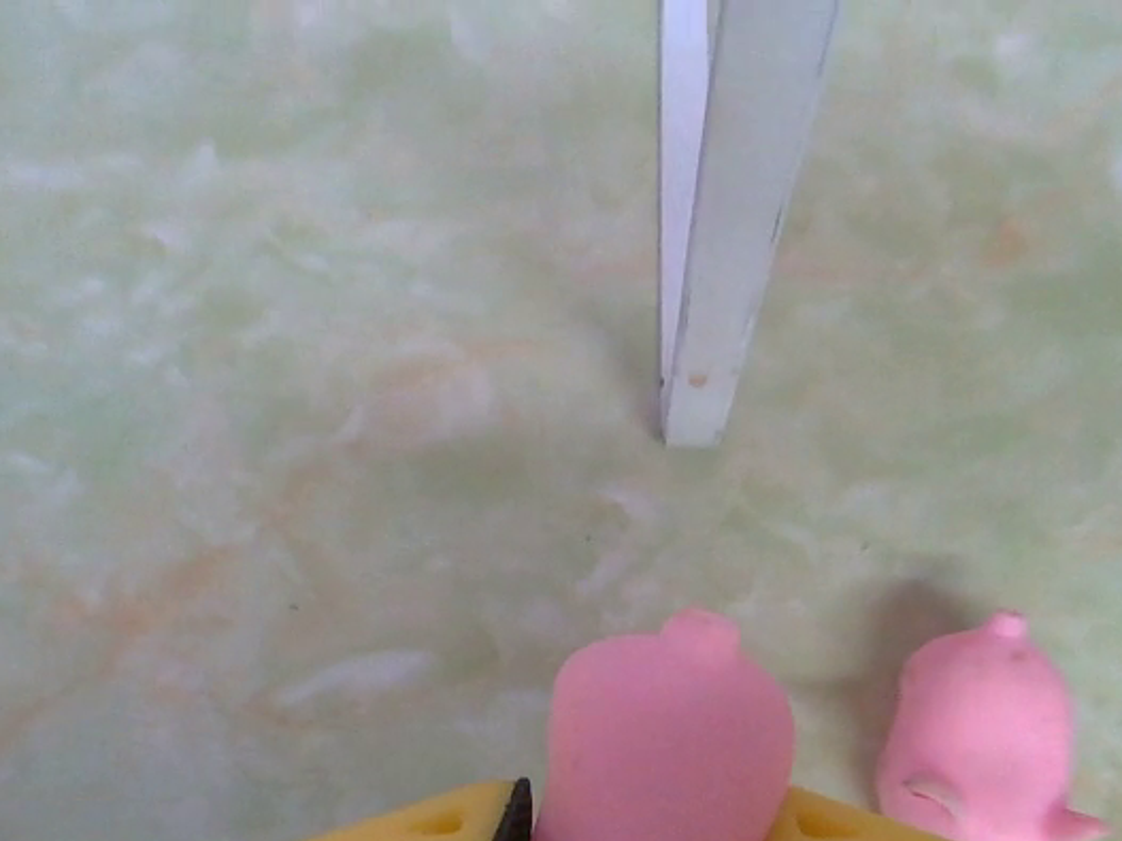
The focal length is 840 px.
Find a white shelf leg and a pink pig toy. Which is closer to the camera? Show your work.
White shelf leg: at (737, 107), depth ≈ 8.9 cm
Pink pig toy: at (974, 767), depth ≈ 13.8 cm
Comparison: 8.9 < 13.8
Closer: white shelf leg
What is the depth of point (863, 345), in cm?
18.8
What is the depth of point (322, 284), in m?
0.189
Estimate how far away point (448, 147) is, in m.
0.201
